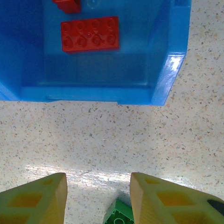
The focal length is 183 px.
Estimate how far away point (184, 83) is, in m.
0.21
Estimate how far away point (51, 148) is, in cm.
25.1
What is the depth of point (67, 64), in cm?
22.5
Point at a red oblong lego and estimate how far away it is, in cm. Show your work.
Pixel: (90, 34)
Opposite edges: (61, 37), (119, 33)
Size in the image = √((119 - 61)² + (37 - 33)²) = 58 px
Actual size ≈ 6.3 cm
Depth = focal length · actual size / size in the image = 183 · 6.3 / 58 = 19.9 cm
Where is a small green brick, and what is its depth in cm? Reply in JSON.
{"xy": [118, 215], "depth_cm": 22.7}
